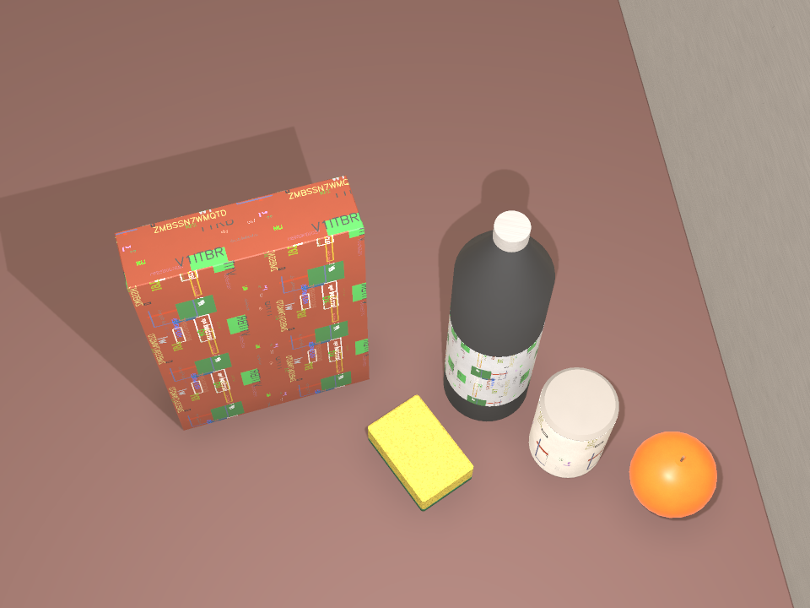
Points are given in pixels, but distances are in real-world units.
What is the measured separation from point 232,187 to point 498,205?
0.298m

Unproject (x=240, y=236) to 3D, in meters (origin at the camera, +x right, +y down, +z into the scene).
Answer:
(-0.133, -0.054, 0.997)

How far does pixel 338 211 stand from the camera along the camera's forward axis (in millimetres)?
1010

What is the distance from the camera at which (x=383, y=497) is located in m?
1.215

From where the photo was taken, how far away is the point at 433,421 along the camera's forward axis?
1.217 meters

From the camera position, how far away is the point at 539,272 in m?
1.038

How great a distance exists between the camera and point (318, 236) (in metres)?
0.998

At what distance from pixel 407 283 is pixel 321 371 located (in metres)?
0.162

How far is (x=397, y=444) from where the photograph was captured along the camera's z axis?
3.955 ft

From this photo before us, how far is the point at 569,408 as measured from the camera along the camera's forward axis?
3.746ft

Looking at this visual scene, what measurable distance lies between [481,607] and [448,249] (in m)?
0.391

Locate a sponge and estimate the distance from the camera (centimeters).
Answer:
(420, 453), 120.2 centimeters

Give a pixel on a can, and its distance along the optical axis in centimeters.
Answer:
[573, 421], 113.6 centimeters

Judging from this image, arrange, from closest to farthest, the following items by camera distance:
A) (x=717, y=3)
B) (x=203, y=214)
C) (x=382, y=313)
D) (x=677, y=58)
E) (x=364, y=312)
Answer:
1. (x=203, y=214)
2. (x=364, y=312)
3. (x=382, y=313)
4. (x=717, y=3)
5. (x=677, y=58)

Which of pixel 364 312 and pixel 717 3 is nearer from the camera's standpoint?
pixel 364 312

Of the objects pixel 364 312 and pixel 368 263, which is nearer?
pixel 364 312

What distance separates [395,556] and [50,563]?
331 mm

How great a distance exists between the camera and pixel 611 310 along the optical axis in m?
1.313

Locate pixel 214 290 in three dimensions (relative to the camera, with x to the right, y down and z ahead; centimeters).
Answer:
(-15.7, -1.2, 101.8)
